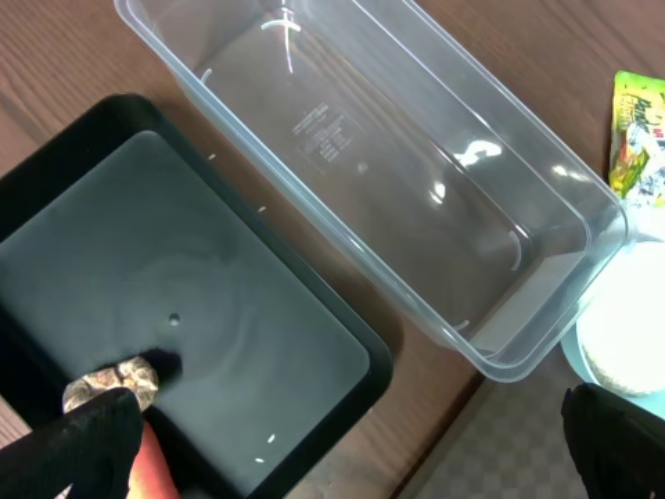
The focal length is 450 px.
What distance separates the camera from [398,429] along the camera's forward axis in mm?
316

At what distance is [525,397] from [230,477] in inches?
8.44

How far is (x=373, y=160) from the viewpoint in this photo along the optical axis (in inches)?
13.66

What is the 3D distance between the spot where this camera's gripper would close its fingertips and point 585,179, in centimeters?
23.4

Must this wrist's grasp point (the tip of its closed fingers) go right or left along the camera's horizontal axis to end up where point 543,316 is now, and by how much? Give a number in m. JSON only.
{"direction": "right", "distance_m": 0.119}

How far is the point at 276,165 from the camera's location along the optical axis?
25.5cm

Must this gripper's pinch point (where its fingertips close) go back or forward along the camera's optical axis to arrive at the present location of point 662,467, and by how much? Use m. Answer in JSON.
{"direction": "back", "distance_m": 0.030}

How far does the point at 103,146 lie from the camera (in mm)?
331

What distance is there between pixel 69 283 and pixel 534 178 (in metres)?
0.325

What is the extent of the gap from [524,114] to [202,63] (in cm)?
24.1

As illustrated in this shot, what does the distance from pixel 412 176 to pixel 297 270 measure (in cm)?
11.4

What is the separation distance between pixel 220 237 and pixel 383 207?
12.2cm

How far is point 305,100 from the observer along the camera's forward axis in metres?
0.352

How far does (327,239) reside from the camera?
0.336 m

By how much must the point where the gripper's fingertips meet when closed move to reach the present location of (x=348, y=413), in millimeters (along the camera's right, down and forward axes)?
(8, 79, 215)

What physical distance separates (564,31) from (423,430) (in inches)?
13.90

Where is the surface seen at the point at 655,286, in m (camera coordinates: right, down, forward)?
(0.237, 0.027, 0.317)

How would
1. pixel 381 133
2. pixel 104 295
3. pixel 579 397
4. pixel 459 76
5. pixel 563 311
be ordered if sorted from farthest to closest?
pixel 381 133 → pixel 104 295 → pixel 459 76 → pixel 563 311 → pixel 579 397

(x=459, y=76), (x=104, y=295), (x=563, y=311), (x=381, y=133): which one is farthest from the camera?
(x=381, y=133)

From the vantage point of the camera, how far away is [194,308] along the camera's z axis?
32.0 cm

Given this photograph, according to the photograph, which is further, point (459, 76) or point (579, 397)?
point (459, 76)

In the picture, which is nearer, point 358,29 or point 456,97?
point 456,97

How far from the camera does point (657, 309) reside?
0.321 m

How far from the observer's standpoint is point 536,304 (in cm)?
27.5

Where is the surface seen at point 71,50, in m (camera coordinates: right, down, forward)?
(-0.199, -0.152, 0.350)

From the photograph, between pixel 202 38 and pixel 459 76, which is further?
pixel 202 38

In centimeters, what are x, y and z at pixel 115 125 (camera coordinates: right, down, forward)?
(-15.7, -9.0, 33.2)
